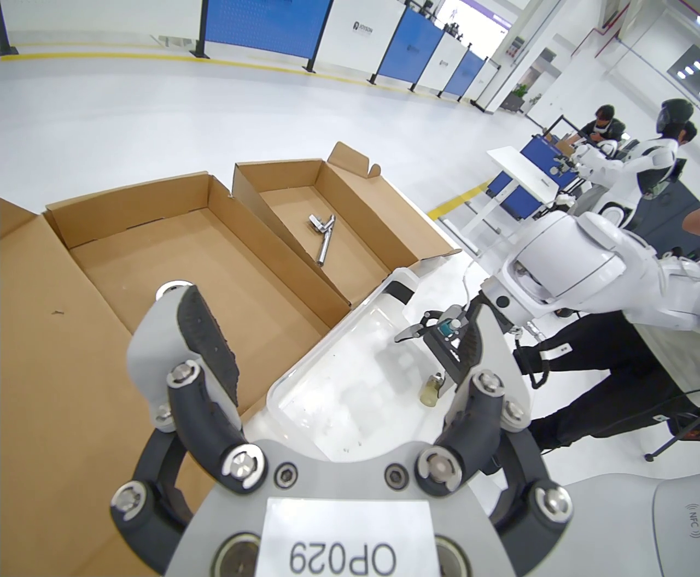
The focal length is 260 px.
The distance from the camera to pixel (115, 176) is 110.8 cm.
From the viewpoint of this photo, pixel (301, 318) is 39.4 cm away.
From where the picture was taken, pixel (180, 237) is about 38.5 cm away.
